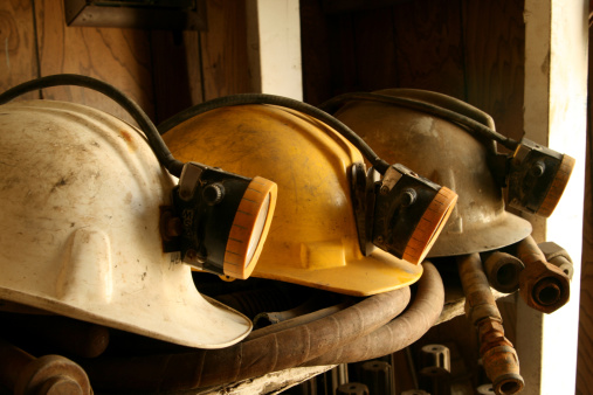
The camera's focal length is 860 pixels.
The depth at the metal fitting at pixel column 540, row 279 is 74.9 cm.
Ranking the black cord at pixel column 280, row 103 and the cap lamp holder at pixel column 219, row 220 by depth, the farther comes out as the black cord.
The spot at column 171, row 210 sits 60.2 cm from the camera.
Looking through the camera, the mine helmet at pixel column 301, row 195 is about 71.7 cm away.
